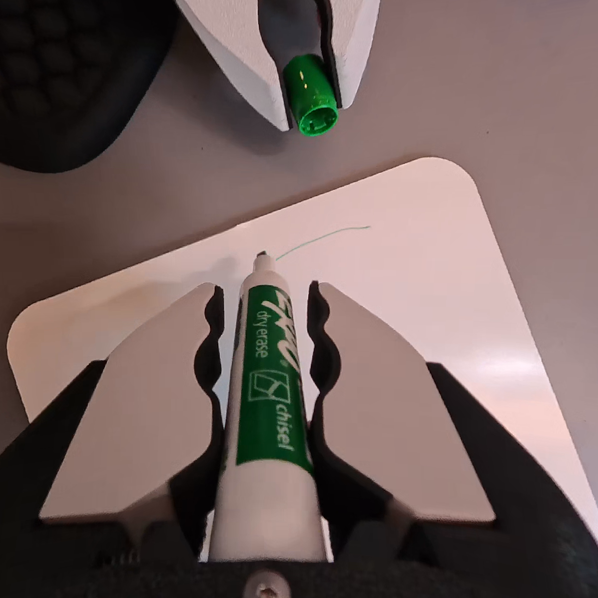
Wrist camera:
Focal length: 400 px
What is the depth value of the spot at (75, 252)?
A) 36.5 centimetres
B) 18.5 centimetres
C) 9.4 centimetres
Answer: B
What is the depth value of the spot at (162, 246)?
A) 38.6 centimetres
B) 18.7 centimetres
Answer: B
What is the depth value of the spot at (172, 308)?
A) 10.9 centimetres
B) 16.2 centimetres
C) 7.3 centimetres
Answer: A
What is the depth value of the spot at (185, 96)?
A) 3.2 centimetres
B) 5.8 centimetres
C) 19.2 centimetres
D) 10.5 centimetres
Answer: C
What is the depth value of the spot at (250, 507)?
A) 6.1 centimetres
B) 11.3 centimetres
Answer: A
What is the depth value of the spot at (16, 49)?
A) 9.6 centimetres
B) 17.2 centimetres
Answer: B
